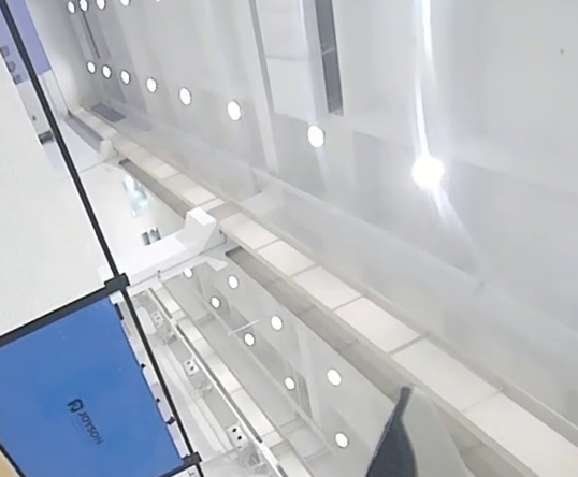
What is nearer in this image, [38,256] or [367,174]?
[38,256]

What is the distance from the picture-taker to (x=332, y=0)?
247.04 inches

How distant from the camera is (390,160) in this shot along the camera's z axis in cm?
648.2

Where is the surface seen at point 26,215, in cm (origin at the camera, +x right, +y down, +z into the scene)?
(-116.8, -14.3, 222.3)

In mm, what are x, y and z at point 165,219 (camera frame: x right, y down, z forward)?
(-1945, -351, 8502)

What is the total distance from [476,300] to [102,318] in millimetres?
4638

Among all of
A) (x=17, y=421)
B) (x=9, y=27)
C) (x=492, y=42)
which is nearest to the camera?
(x=9, y=27)

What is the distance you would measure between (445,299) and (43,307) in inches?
198.79

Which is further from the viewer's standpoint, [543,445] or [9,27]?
[543,445]

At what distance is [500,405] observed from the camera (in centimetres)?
585.6

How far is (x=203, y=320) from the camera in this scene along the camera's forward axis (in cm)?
846.5

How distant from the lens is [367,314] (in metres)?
7.088

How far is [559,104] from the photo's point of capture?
16.556 ft

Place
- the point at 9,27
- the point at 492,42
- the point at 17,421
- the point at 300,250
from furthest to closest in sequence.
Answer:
the point at 300,250, the point at 492,42, the point at 17,421, the point at 9,27

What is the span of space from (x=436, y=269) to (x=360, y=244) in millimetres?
1031

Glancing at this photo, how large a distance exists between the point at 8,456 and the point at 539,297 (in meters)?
5.109

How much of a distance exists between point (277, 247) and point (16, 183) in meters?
6.001

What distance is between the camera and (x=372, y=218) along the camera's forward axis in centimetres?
695.0

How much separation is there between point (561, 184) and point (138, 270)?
16.680ft

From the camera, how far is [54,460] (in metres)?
2.671

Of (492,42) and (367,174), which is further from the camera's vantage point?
(367,174)

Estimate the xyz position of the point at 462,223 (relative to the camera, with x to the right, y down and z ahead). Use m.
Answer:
(1.730, -0.099, 6.090)

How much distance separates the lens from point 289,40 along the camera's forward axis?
21.862 feet
